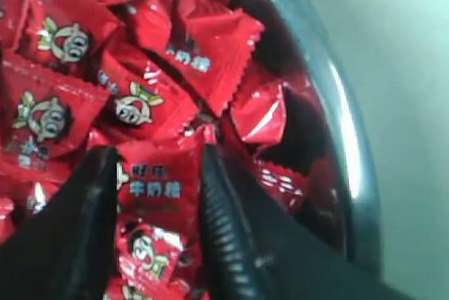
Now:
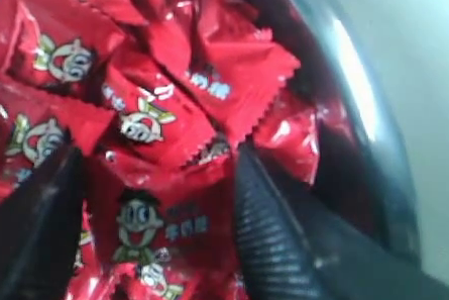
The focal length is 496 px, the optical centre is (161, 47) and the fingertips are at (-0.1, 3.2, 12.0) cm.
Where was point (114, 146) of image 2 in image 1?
[109, 127]
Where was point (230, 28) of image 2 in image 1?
[206, 8]
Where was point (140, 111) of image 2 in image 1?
[132, 94]
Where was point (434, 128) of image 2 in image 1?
[391, 106]
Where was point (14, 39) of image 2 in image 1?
[21, 24]
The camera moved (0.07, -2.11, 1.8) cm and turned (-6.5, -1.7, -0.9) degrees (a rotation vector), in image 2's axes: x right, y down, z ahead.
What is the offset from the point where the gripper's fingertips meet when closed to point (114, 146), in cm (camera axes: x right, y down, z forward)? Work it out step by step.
Same point in image 1: (109, 127)
Lens distortion: small
With the camera's turn undone = (109, 127) rotated by (6.5, 1.7, 0.9) degrees = (124, 69)
Disparity in y = 69 - 146 = -77 px
Pixels from centre = 69 - 47 = 22 px
Depth = (focal length * move down - pixels from centre * move ahead) / disparity = (496 * (-2.11) - 22 * 1.8) / (-77) = (-1046.56 - 39.6) / (-77) = -1086.16 / (-77) = 14.1 cm
Right of the camera = (x - centre x) * depth / focal length = (114 - 161) * 14.1 / 496 = -1.3 cm
Down from the camera = (y - centre y) * depth / focal length = (146 - 47) * 14.1 / 496 = 2.8 cm
Offset = (right, down, depth) - fingertips = (-1.3, 2.8, 14.1) - (-0.1, 3.2, 12.0) = (-1.2, -0.4, 2.1) cm
Is that point where the fingertips would close? no
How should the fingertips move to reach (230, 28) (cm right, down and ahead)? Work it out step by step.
Same point in image 1: (206, 8)
Lens distortion: small
With the camera's turn undone = (206, 8) rotated by (6.5, 1.7, 0.9) degrees = (223, -49)
Disparity in y = -49 - 28 = -77 px
Pixels from centre = -49 - 47 = -96 px
Depth = (focal length * move down - pixels from centre * move ahead) / disparity = (496 * (-2.11) - (-96) * 1.8) / (-77) = (-1046.56 - (-172.8)) / (-77) = -873.76 / (-77) = 11.3 cm
Right of the camera = (x - centre x) * depth / focal length = (230 - 161) * 11.3 / 496 = 1.6 cm
Down from the camera = (y - centre y) * depth / focal length = (28 - 47) * 11.3 / 496 = -0.4 cm
Offset = (right, down, depth) - fingertips = (1.6, -0.4, 11.3) - (-0.1, 3.2, 12.0) = (1.7, -3.6, -0.7) cm
Is that point where the fingertips would close? no
